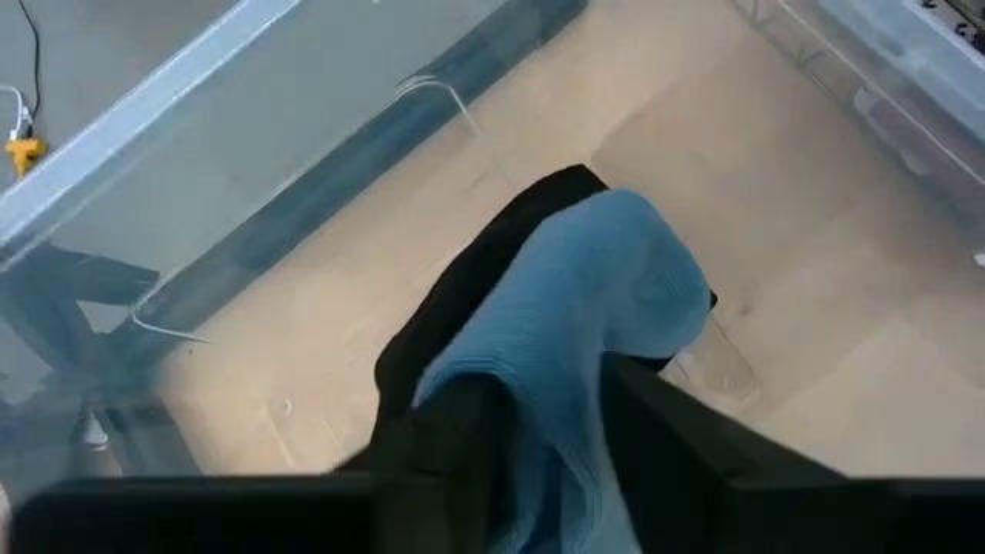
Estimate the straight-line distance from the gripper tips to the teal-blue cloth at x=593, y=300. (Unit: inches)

The gap between the jaw tips and the teal-blue cloth at x=593, y=300 is about 0.7 inches.

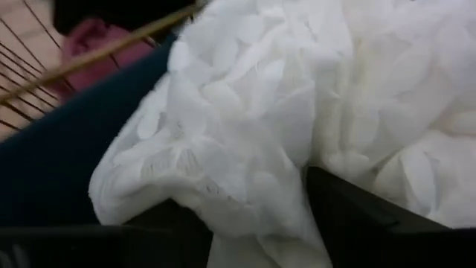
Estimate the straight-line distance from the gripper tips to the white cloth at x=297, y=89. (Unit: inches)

The gap between the jaw tips and the white cloth at x=297, y=89 is about 1.8 inches.

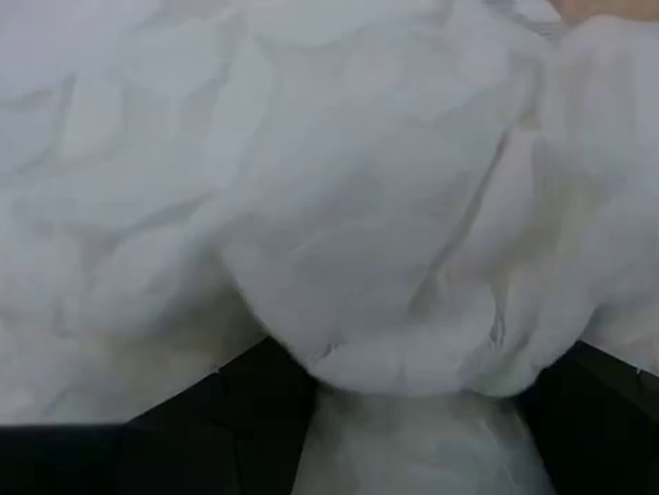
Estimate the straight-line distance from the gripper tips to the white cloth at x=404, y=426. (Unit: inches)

The gap between the jaw tips and the white cloth at x=404, y=426 is about 1.2 inches.

